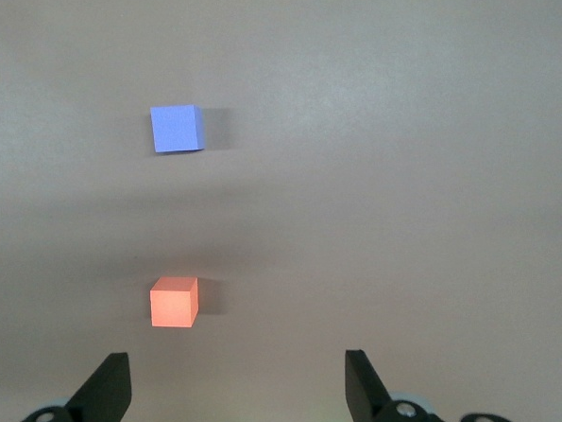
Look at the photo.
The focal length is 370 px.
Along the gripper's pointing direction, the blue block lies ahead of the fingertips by 0.354 m.
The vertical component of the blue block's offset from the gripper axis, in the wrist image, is 0.156 m up.
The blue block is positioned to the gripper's left.
